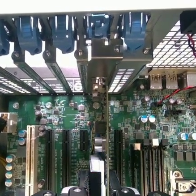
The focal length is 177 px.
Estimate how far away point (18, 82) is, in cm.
16.4
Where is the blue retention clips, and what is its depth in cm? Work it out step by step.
Location: (30, 33)
Edge pixels: (17, 37), (38, 33)
Span in the image = √((38 − 17)² + (37 − 33)²) = 21 px
Physical span ≈ 1.2 cm
Distance = focal length × physical span ÷ span in the image = 177 × 1.2 ÷ 21 = 10.1 cm
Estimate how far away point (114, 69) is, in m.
0.126
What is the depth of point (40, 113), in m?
0.216
